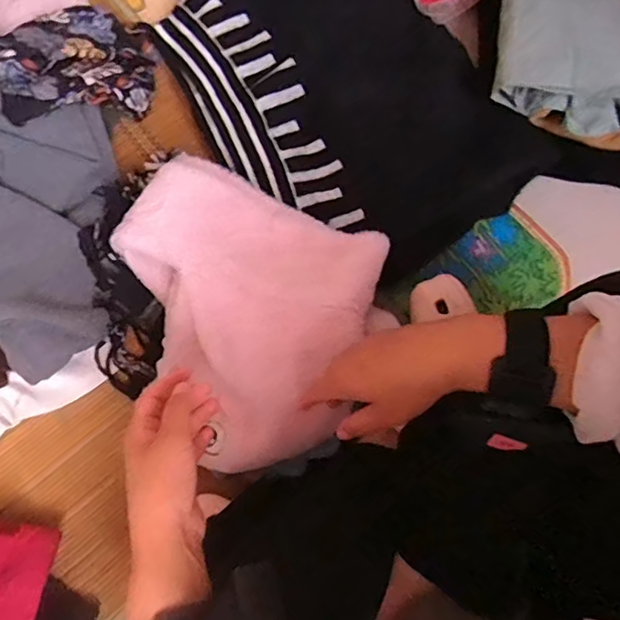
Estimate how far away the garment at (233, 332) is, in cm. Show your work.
Edge pixels: (217, 165), (219, 473)
True span ~ 30.2 cm
Apparent span = sqrt((219 - 217)**2 + (473 - 165)**2) = 308 px
Focal length ~ 540 px
Distance = focal length * true span / apparent span = 540 * 30.2 / 308 = 52.9 cm
